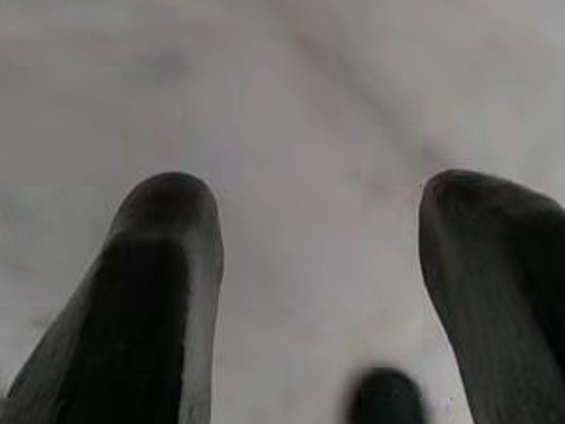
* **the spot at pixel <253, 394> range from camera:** 66.2 cm
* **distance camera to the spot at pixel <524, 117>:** 65.9 cm
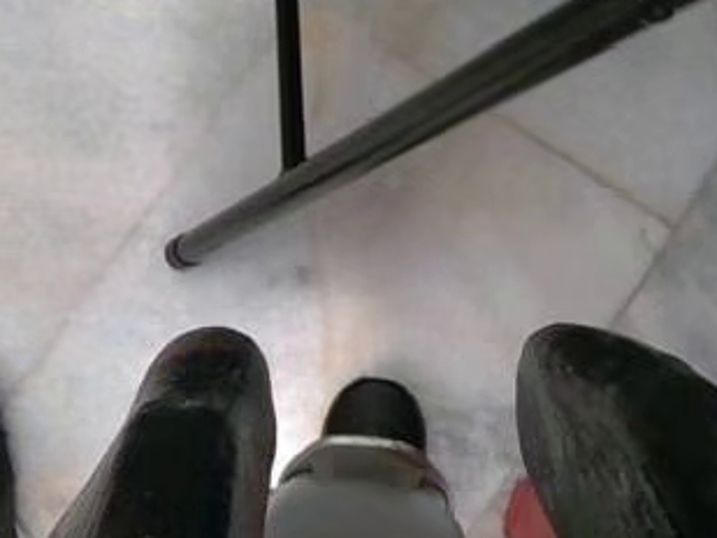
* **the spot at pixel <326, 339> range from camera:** 65.3 cm
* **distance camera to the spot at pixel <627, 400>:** 7.9 cm
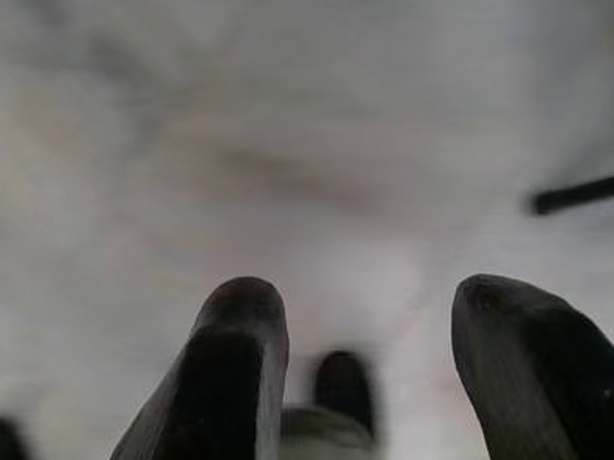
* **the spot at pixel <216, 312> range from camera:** 8.4 cm
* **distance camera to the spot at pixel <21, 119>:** 73.5 cm
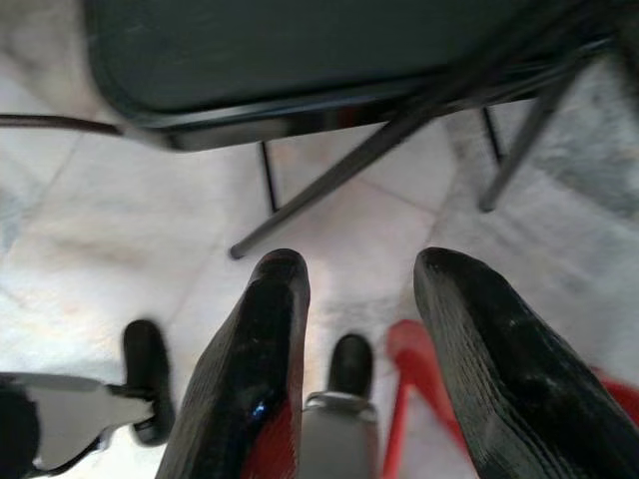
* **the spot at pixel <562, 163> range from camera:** 67.5 cm
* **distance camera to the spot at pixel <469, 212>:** 66.8 cm
